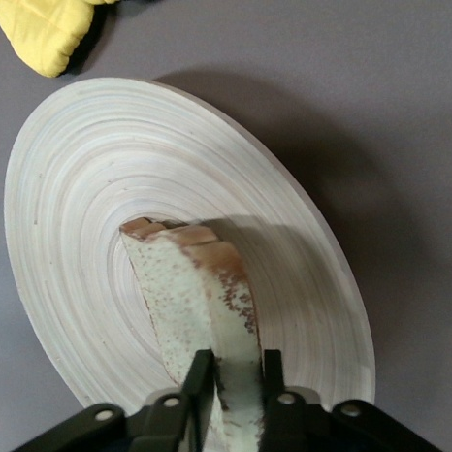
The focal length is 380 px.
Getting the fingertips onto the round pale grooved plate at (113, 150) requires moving 3.1 inches left, 4.0 inches up and 3.2 inches forward.
